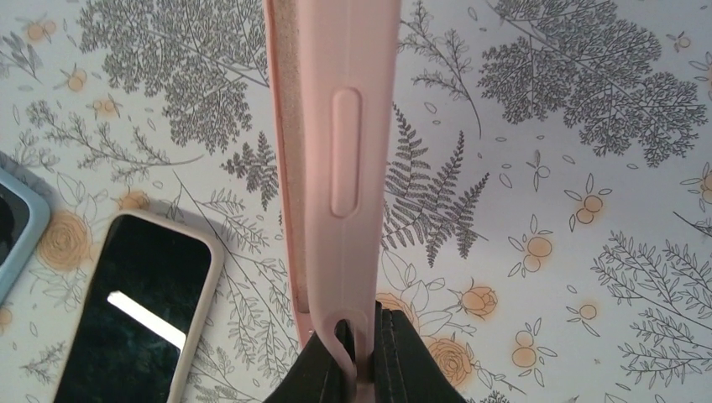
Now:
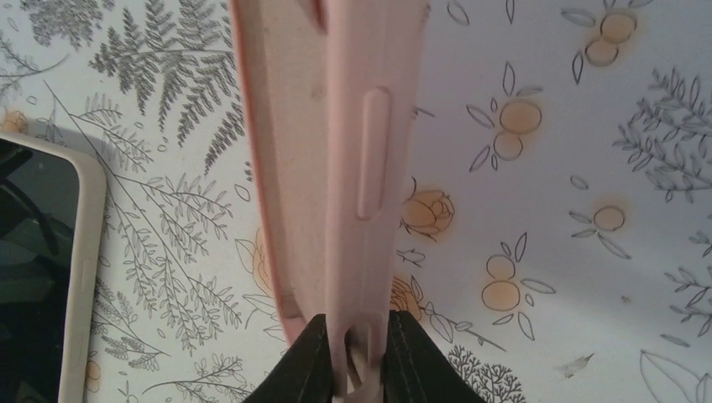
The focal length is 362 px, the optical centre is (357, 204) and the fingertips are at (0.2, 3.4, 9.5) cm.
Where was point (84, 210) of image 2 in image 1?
[210, 281]
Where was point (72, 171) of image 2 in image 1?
[204, 250]
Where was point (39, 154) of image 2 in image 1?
[169, 232]
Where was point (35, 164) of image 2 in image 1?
[169, 241]
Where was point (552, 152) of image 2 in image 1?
[557, 269]
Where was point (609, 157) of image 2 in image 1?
[588, 275]
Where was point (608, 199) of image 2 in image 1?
[587, 300]
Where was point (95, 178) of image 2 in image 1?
[219, 255]
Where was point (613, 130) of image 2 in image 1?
[590, 260]
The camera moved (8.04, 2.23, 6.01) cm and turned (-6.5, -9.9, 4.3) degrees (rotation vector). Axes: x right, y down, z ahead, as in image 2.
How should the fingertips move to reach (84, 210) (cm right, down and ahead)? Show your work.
Match in image 1: (210, 281)
Lens distortion: small
Corrected for the turn = (210, 281) rotated by (6.5, 9.9, -4.3) degrees = (285, 244)
Shift in x = 285 - 84 = 201 px
Pixels from centre = 285 - 357 = -72 px
Depth = (focal length · move right - pixels from centre · move ahead) / shift = (362 · 8.04 - (-72) · 6.01) / 201 = (2910.48 - (-432.72)) / 201 = 3343.2 / 201 = 16.6 cm
Right of the camera ≈ -12.7 cm
Down from the camera ≈ 0.3 cm
Offset = (right, down, depth) - fingertips = (-12.7, 0.3, 16.6) - (0.2, 3.4, 9.5) = (-12.9, -3.1, 7.1) cm
Would closing now pinch that exact spot? no
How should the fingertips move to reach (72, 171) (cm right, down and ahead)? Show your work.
Match in image 1: (204, 250)
Lens distortion: small
Corrected for the turn = (204, 250) rotated by (6.5, 9.9, -4.3) degrees = (276, 216)
Shift in x = 276 - 72 = 204 px
Pixels from centre = 276 - 357 = -81 px
Depth = (focal length · move right - pixels from centre · move ahead) / shift = (362 · 8.04 - (-81) · 6.01) / 204 = (2910.48 - (-486.81)) / 204 = 3397.29 / 204 = 16.7 cm
Right of the camera ≈ -13.3 cm
Down from the camera ≈ -1.5 cm
Offset = (right, down, depth) - fingertips = (-13.3, -1.5, 16.7) - (0.2, 3.4, 9.5) = (-13.5, -4.9, 7.2) cm
Would closing now pinch that exact spot? no
